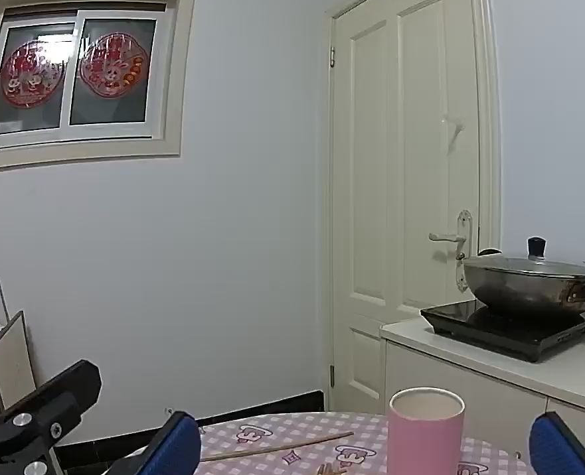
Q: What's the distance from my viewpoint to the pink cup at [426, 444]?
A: 13.6 in
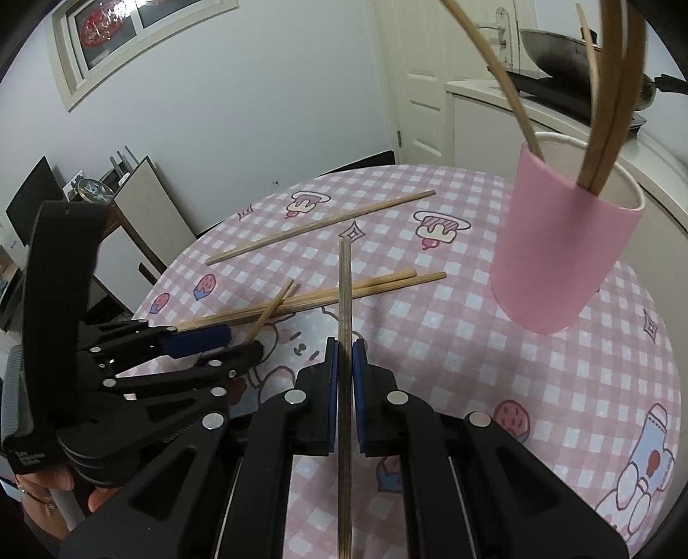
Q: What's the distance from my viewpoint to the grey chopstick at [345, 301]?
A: 5.2 in
